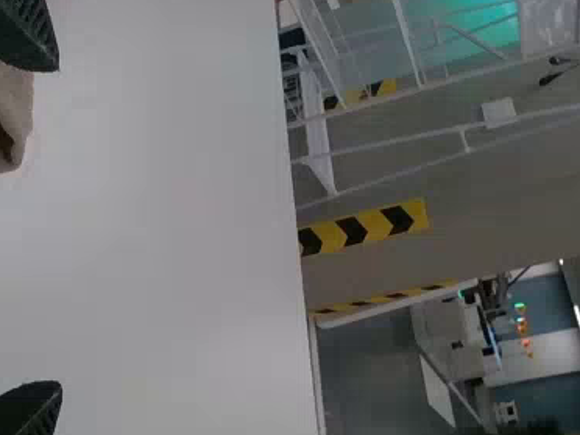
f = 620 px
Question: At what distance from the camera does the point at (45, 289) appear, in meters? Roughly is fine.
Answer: 0.29 m.

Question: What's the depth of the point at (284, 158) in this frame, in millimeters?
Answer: Its depth is about 699 mm.

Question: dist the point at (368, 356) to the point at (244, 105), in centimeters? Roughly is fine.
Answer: Roughly 400 cm.

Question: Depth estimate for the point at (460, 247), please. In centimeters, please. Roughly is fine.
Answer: Looks like 262 cm.

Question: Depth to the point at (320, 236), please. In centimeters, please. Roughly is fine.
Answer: Its depth is about 251 cm.

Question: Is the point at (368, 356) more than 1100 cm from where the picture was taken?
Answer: no

